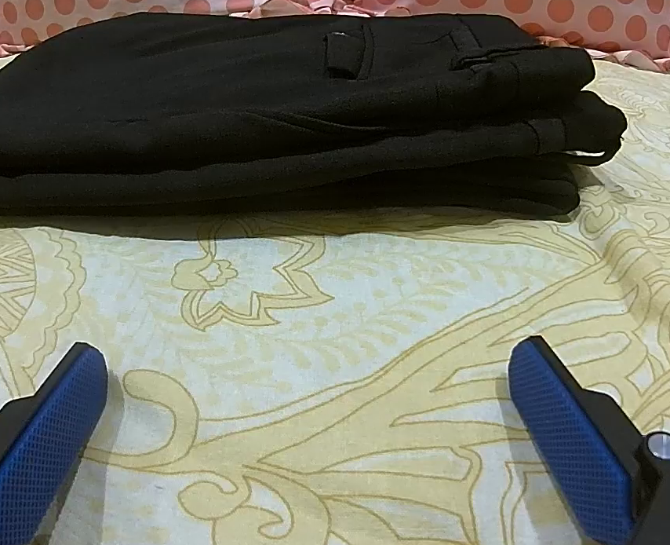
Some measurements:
point (214,337) depth value = 12.6 centimeters
point (530,361) depth value = 10.2 centimeters
point (440,370) depth value = 11.8 centimeters
point (617,283) depth value = 13.9 centimeters
point (193,49) depth value = 26.2 centimeters
point (174,206) depth value = 17.3 centimeters
point (333,505) distance to camera = 9.1 centimeters
